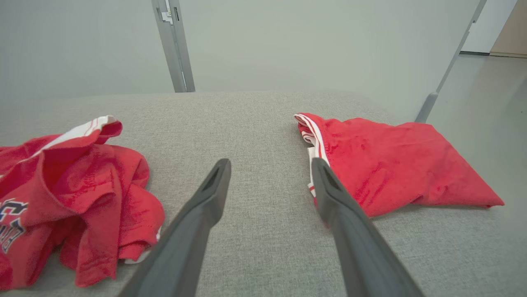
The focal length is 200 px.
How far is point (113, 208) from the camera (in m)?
0.145
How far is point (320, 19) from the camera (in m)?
0.622
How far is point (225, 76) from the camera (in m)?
0.717
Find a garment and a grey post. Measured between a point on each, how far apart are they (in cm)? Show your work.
Garment: at (62, 198), depth ≈ 12.9 cm
Grey post: at (173, 45), depth ≈ 63.8 cm
Offset in the image plane ≈ 38.6 cm
Depth offset = 63.8 − 12.9 = 50.9 cm
Total distance = √(offset in the image plane² + depth offset²) = √(38.6² + 50.9²) = 63.9 cm
